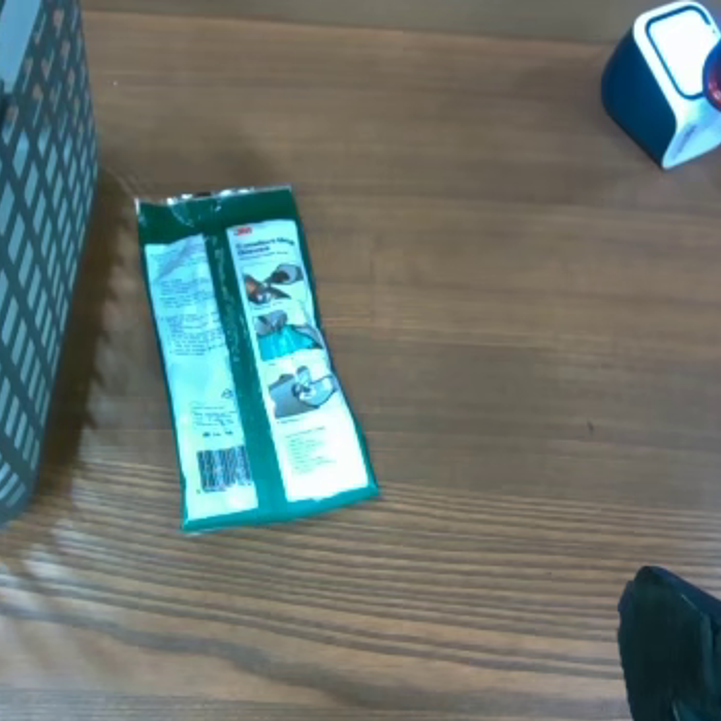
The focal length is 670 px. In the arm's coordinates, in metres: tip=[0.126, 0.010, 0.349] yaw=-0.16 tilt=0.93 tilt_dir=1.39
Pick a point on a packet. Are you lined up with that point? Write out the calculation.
Packet: at (267, 434)
Going straight down, the gripper lands at: (254, 690)
Offset right in the picture ≈ 0.006 m
Offset up in the picture ≈ 0.168 m
Picture right, in the arm's axes = (cos(yaw), sin(yaw)) = (cos(-0.16), sin(-0.16)) = (0.987, -0.159)
Picture up, in the arm's axes = (-sin(yaw), cos(yaw)) = (0.159, 0.987)
Move = offset right × picture right + offset up × picture up = 0.006 × (0.987, -0.159) + 0.168 × (0.159, 0.987) = (0.033, 0.165) m
Goal = tip + move = (0.126, 0.010) + (0.033, 0.165) = (0.159, 0.175) m
Distance to move = √(0.033² + 0.165²) = 0.168 m
Lined up (within 0.02 m)? 0.168 ≥ 0.02, so no
